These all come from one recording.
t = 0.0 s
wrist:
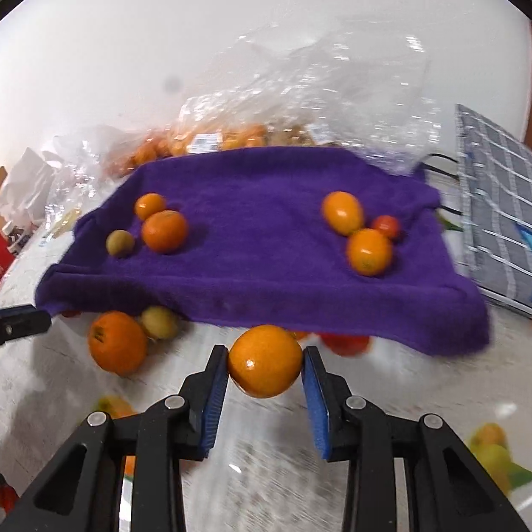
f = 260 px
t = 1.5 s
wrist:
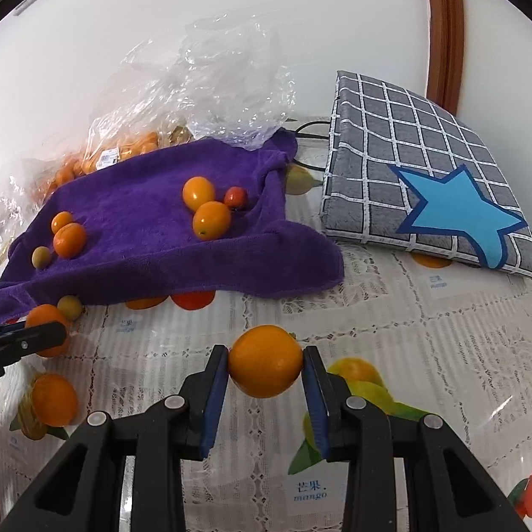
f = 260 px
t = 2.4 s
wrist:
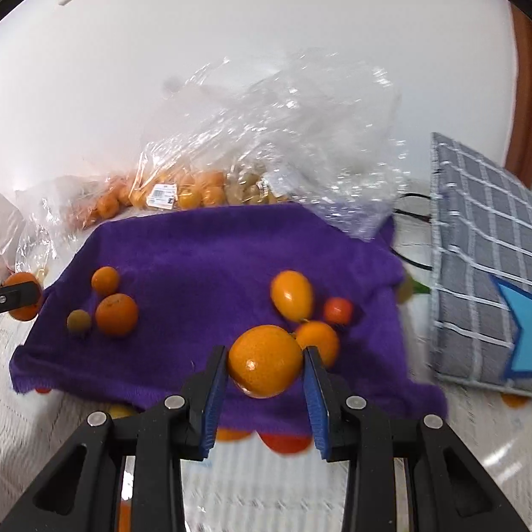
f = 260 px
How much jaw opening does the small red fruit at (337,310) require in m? 0.02 m.
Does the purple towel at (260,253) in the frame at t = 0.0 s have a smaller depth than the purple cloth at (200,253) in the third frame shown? Yes.
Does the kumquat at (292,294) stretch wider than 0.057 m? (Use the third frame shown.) No.
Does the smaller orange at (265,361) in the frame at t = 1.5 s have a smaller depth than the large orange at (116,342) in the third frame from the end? Yes.
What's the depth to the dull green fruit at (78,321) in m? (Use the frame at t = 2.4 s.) 0.21 m.
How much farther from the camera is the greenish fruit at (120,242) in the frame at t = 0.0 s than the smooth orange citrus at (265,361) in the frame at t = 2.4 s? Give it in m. 0.12 m.
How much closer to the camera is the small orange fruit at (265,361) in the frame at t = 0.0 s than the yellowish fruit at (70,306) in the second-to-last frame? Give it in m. 0.07 m.
